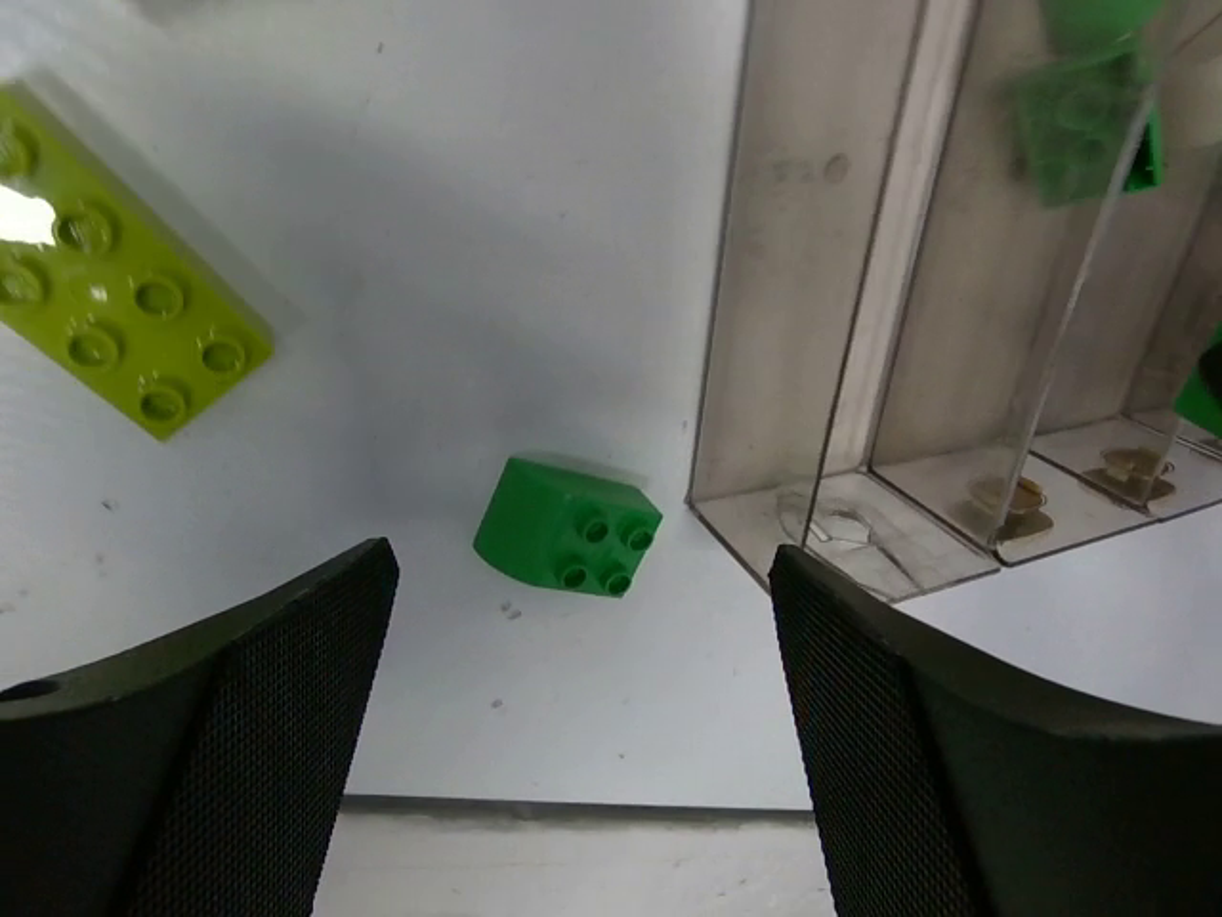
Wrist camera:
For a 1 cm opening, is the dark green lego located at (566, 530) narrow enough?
No
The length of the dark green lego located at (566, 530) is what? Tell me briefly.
The length of the dark green lego located at (566, 530) is about 5.0 cm.
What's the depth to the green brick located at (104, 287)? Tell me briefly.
The distance between the lens and the green brick located at (104, 287) is 14.1 cm.
